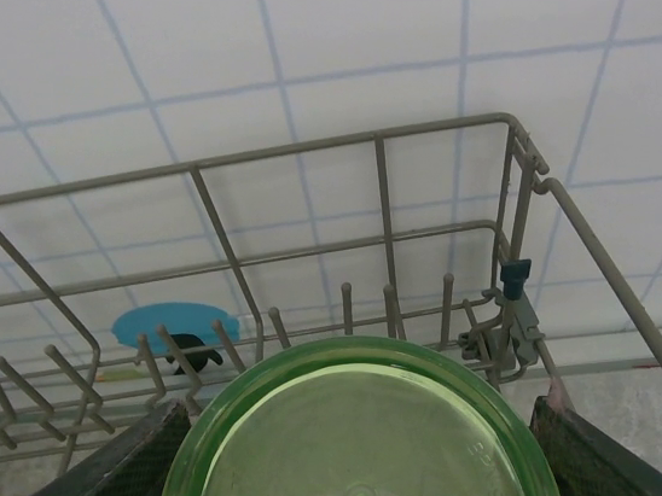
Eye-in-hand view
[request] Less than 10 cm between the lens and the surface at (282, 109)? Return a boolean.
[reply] false
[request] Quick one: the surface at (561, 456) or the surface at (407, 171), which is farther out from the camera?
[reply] the surface at (407, 171)
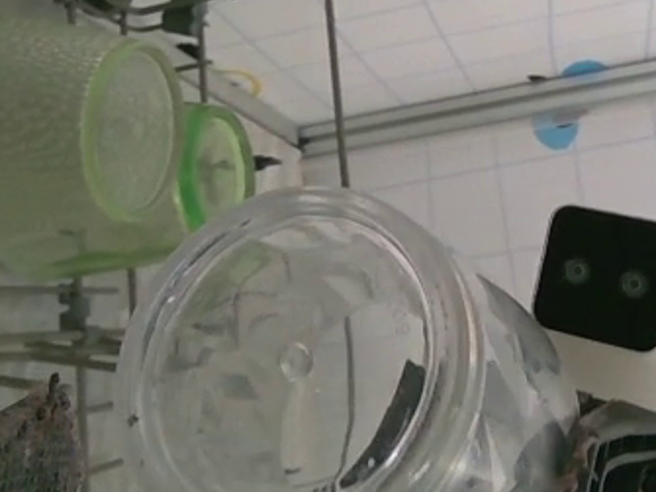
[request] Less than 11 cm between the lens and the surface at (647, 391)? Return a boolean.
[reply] false
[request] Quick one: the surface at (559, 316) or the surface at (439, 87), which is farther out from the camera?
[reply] the surface at (439, 87)
